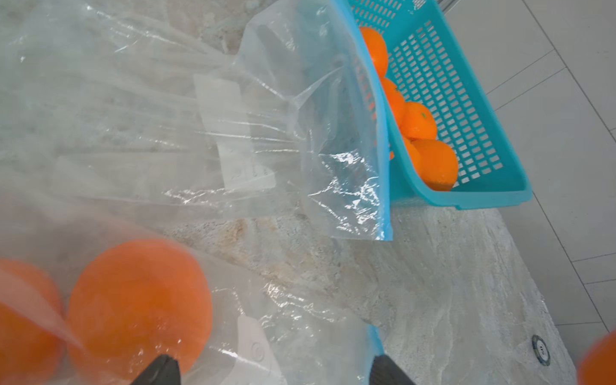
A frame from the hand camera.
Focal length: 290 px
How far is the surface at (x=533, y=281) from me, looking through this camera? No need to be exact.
Close to 59 cm.
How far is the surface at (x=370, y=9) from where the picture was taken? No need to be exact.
Roughly 48 cm from the viewpoint.
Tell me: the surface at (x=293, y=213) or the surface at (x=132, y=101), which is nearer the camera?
The surface at (x=132, y=101), by the look of it.
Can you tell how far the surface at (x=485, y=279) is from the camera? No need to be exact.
It's roughly 46 cm from the lens.
